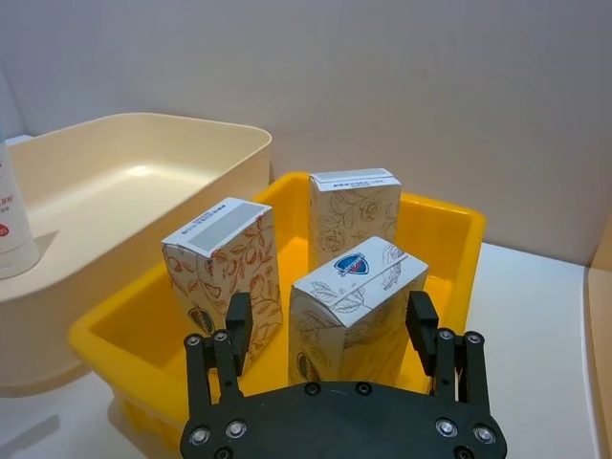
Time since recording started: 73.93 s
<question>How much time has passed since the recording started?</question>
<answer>73.93 s have passed since the recording started.</answer>
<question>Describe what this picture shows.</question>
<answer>A black gripper reaches toward a yellow bin holding three small patterned boxes, with a cream bin and part of a white container to the left.</answer>
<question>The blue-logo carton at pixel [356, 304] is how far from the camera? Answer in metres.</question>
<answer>0.158 m.</answer>
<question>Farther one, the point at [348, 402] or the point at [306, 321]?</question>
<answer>The point at [306, 321].</answer>
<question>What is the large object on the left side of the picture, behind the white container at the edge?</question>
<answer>It is a cream-coloured plastic bin.</answer>
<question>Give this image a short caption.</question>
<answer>Gripper over boxes in a yellow bin</answer>
